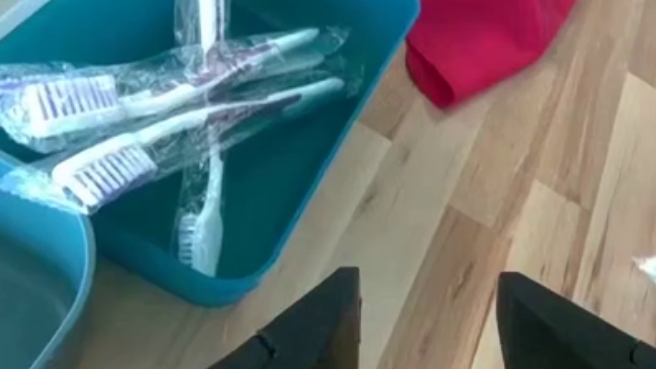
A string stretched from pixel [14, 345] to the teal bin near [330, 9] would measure 22 centimetres.
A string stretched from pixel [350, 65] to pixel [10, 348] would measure 21 centimetres.
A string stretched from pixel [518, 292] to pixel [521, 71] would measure 31 centimetres.
